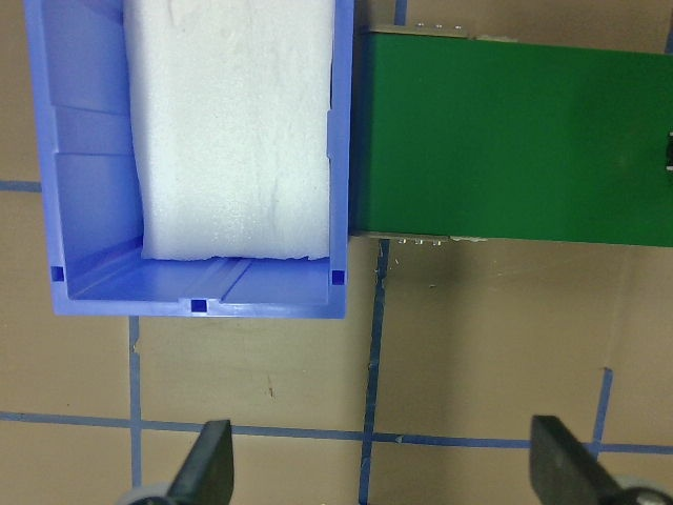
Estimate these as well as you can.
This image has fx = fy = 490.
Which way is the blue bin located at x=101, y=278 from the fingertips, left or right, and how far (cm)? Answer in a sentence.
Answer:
The sideways correction needed to align the end effector with the blue bin located at x=101, y=278 is 19.6 cm to the left.
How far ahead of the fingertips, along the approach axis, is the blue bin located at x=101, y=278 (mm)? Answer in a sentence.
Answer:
The gripper's remaining advance to be level with the blue bin located at x=101, y=278 is 214 mm.
